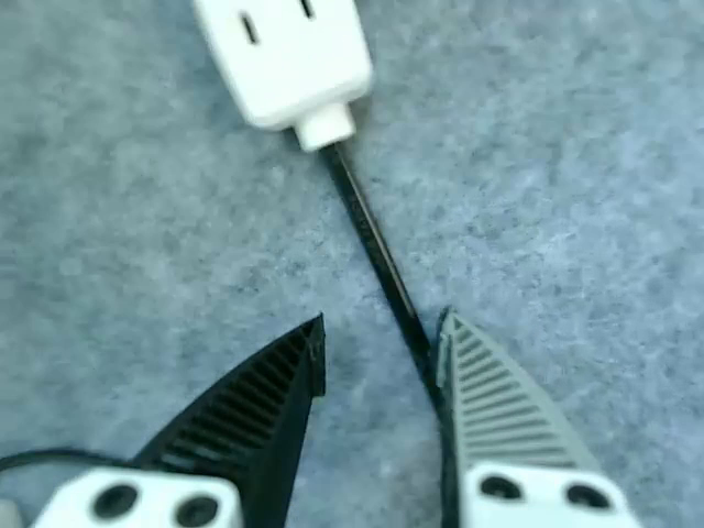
direct distance the white outlet socket @ (288, 61)–point (421, 424) (m) = 0.087
direct distance point (265, 163)–point (182, 234) (m) = 0.028
direct distance point (406, 411)–point (295, 301) (m) = 0.038
direct distance point (193, 319)–point (134, 56) (m) = 0.065
